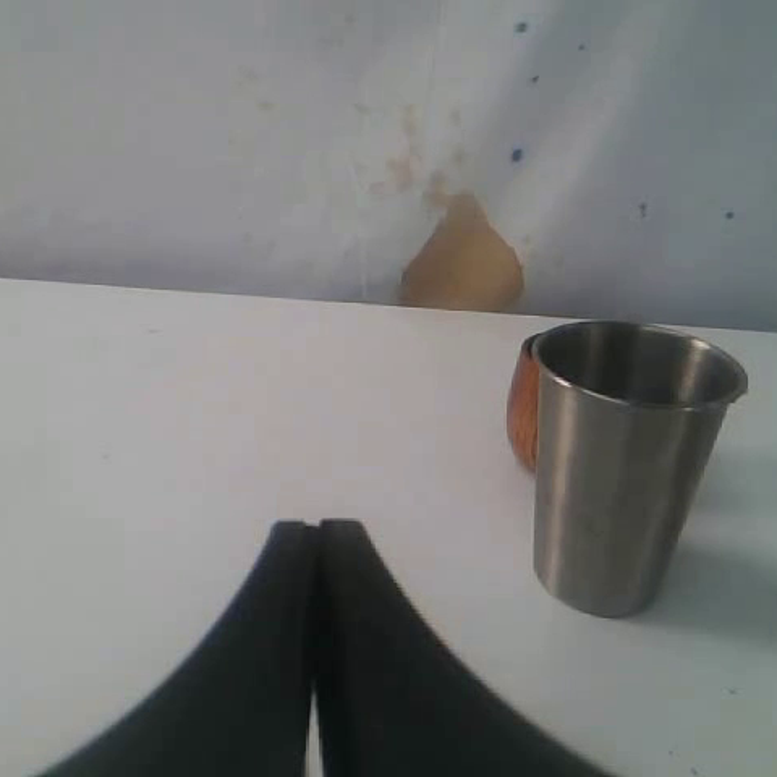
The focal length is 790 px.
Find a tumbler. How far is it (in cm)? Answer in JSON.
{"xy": [622, 468], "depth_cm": 32.6}
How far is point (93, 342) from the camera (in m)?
0.63
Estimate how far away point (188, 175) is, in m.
0.72
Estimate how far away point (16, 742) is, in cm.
30.4
